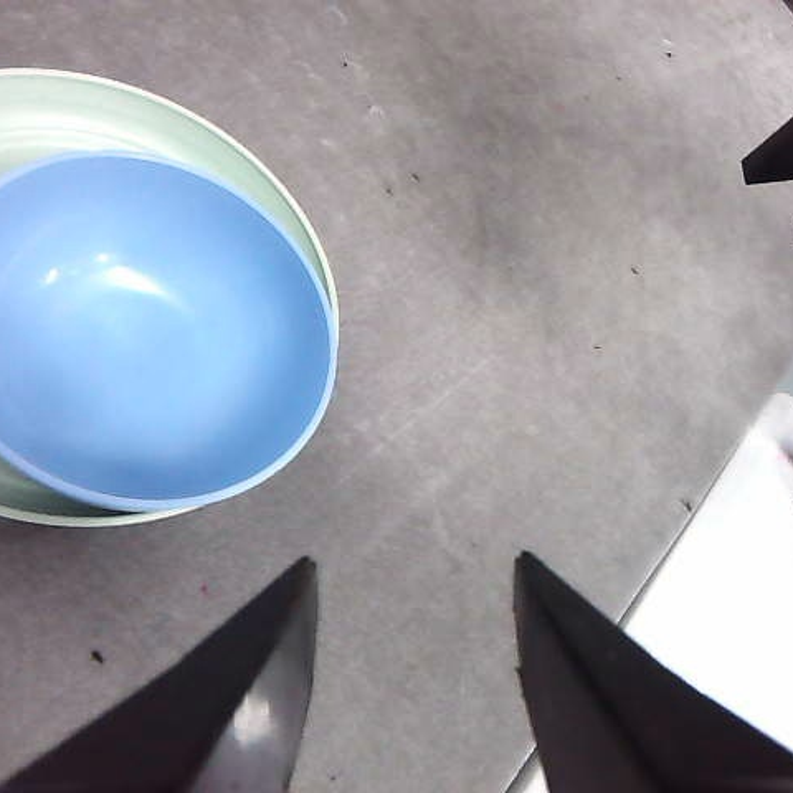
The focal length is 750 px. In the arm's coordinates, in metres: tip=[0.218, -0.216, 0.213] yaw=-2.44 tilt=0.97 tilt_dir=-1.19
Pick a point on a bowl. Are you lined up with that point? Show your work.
Bowl: at (129, 329)
Going straight down, the gripper lands at: (201, 727)
Offset right in the image ≈ -0.054 m
Offset up in the image ≈ 0.144 m
Image right, in the arm's axes = (cos(yaw), sin(yaw)) = (cos(-2.44), sin(-2.44)) = (-0.764, -0.645)
Image up, in the arm's axes = (-sin(yaw), cos(yaw)) = (0.645, -0.764)
Move = offset right · image right + offset up · image up = -0.054 · (-0.764, -0.645) + 0.144 · (0.645, -0.764) = (0.134, -0.075) m
Target = tip + move = (0.218, -0.216) + (0.134, -0.075) = (0.352, -0.291) m
Distance to move = √(0.134² + (-0.075)²) = 0.154 m
Lined up (within 0.02 m)? 0.154 ≥ 0.02, so no
